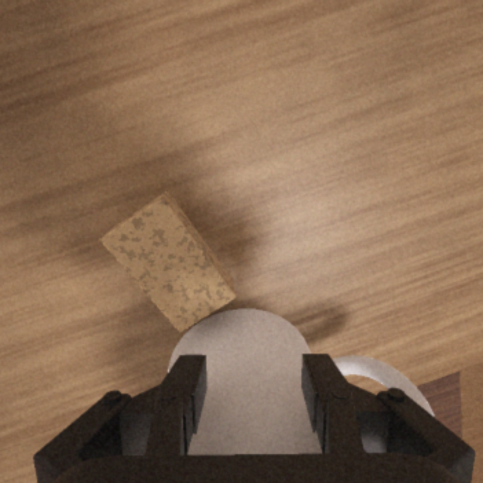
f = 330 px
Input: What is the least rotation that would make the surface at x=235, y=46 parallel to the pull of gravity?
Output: approximately 90 deg
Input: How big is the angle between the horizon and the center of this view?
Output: approximately 73 deg
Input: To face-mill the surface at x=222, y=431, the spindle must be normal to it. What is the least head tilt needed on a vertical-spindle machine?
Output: approximately 90 deg
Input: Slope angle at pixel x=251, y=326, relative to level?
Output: approximately 90 deg
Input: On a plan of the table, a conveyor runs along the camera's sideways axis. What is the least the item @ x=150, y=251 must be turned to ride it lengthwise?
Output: approximately 57 deg
